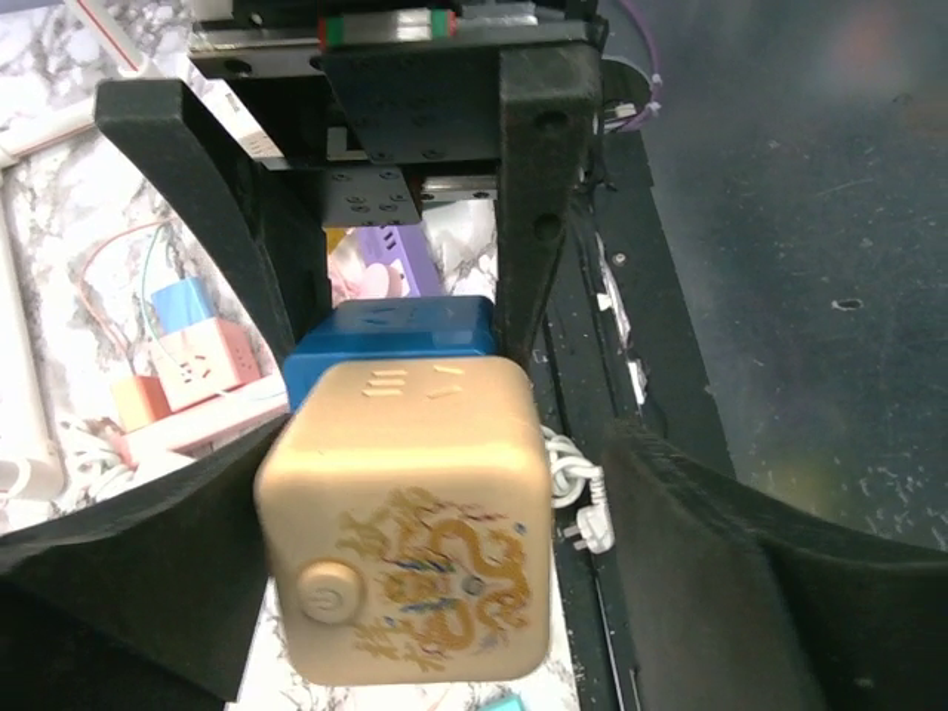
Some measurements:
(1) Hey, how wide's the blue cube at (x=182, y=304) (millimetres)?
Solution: It measures about 45mm.
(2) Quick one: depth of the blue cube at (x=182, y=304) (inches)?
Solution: Somewhere near 18.6in.
